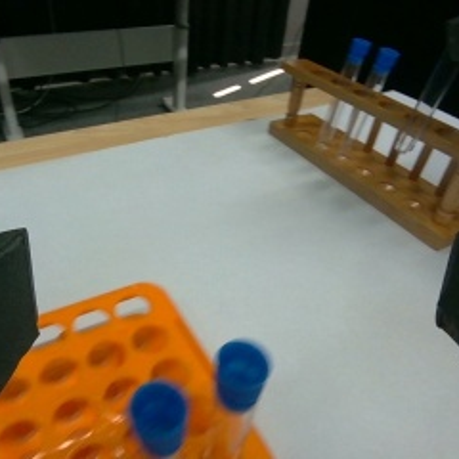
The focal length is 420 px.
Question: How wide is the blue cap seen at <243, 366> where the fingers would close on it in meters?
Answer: 0.014

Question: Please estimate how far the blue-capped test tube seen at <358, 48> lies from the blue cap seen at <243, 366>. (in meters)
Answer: 0.368

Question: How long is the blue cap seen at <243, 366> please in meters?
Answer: 0.020

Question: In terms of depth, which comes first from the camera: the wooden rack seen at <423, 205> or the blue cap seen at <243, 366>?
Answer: blue cap

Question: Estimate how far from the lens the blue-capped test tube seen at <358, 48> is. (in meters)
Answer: 0.390

